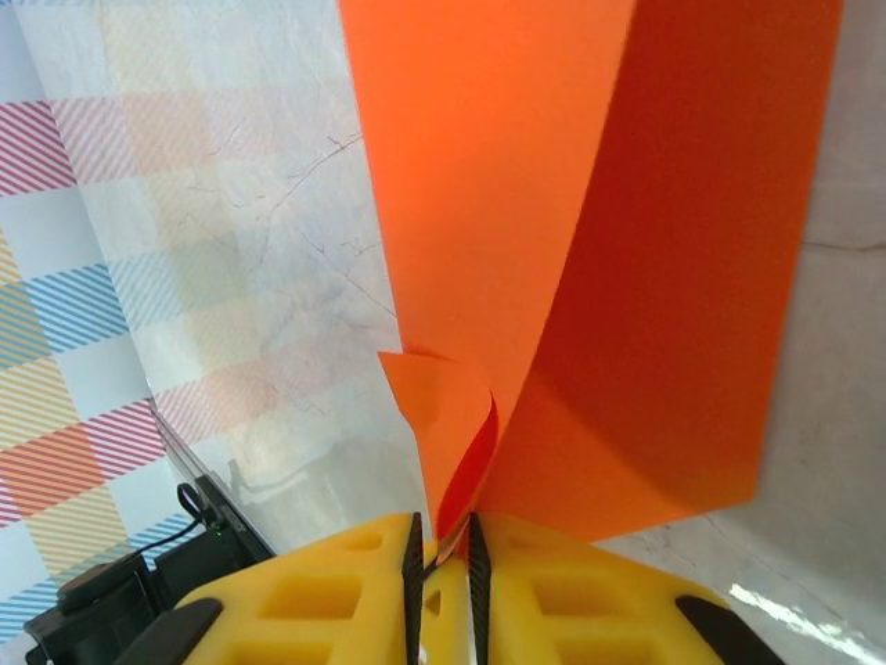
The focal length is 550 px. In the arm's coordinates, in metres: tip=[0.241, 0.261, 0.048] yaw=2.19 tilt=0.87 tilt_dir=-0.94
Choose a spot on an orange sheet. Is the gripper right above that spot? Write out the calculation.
Orange sheet: at (591, 165)
Going straight down, the gripper lands at: (564, 459)
Error right in the picture ≈ -0.003 m
Error up in the picture ≈ 0.058 m
Picture right, in the arm's axes = (cos(yaw), sin(yaw)) = (cos(2.19), sin(2.19)) = (-0.580, 0.814)
Picture up, in the arm's axes = (-sin(yaw), cos(yaw)) = (-0.814, -0.580)
Move = error right × picture right + error up × picture up = -0.003 × (-0.580, 0.814) + 0.058 × (-0.814, -0.580) = (-0.045, -0.036) m
New position = tip + move = (0.241, 0.261) + (-0.045, -0.036) = (0.196, 0.225) m
Length of the move = √((-0.045)² + (-0.036)²) = 0.058 m
Lined up (within 0.02 m)? 0.058 ≥ 0.02, so no
